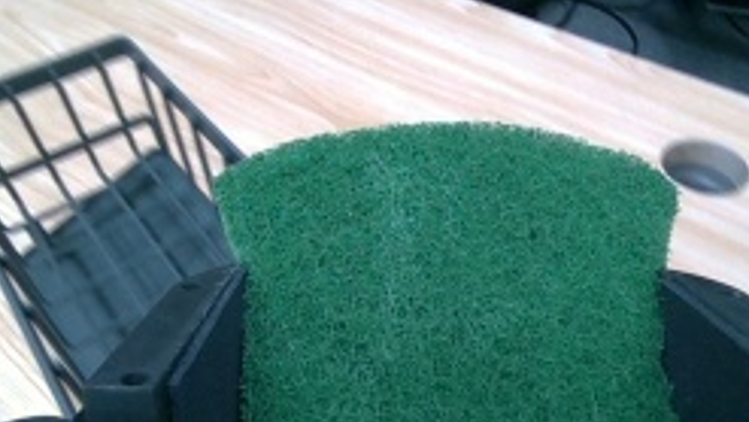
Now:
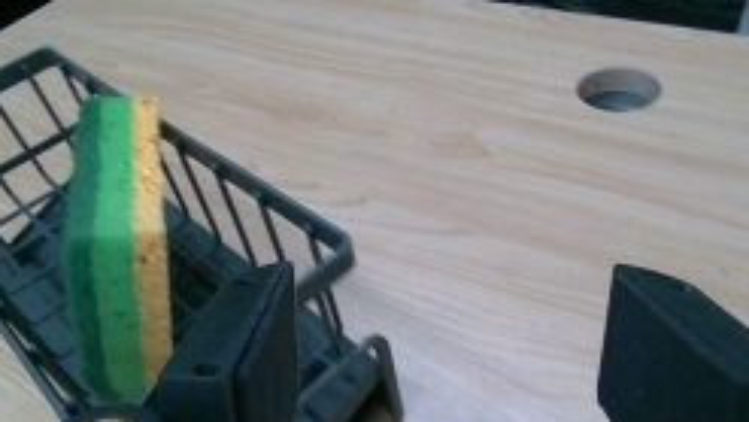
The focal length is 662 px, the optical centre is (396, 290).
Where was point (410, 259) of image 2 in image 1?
hidden
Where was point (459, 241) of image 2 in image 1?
hidden
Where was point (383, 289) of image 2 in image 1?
hidden
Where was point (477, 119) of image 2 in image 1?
hidden
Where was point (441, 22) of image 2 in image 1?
[524, 51]
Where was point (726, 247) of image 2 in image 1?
out of view
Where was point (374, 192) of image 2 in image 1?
hidden
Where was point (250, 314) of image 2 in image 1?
on the gripper
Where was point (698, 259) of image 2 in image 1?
out of view
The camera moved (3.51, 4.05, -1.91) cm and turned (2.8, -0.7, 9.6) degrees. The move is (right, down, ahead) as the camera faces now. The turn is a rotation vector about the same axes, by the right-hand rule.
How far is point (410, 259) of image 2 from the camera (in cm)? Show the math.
In image 1: hidden, so can't triangulate
Estimated depth ~ 33.0 cm
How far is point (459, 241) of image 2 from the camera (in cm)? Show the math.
In image 1: hidden, so can't triangulate
Estimated depth ~ 33.4 cm
